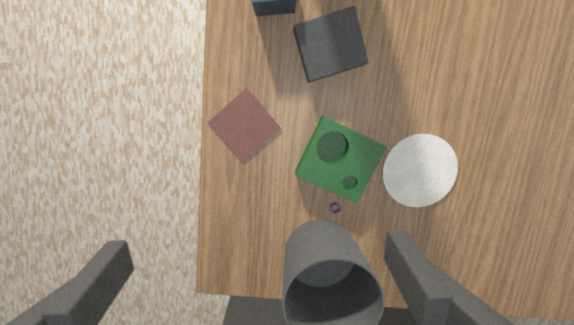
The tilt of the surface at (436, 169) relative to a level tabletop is 0 degrees.
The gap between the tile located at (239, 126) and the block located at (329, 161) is 3.7 centimetres.
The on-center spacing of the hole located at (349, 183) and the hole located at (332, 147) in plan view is 4.6 centimetres.
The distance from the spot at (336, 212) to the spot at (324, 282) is 9.7 centimetres.
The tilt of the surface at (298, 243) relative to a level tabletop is 88 degrees.
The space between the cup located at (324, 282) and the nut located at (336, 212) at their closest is 1.0 centimetres.
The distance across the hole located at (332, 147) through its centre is 3.7 centimetres.
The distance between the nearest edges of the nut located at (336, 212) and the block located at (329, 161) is 1.4 centimetres.
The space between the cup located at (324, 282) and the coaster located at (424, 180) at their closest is 6.9 centimetres.
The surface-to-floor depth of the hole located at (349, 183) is 0.8 centimetres.
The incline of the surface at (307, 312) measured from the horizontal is 89 degrees.
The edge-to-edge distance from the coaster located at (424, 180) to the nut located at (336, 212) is 6.0 centimetres.
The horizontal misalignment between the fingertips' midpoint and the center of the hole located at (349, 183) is 9.3 centimetres.
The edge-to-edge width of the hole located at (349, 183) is 1.8 centimetres.
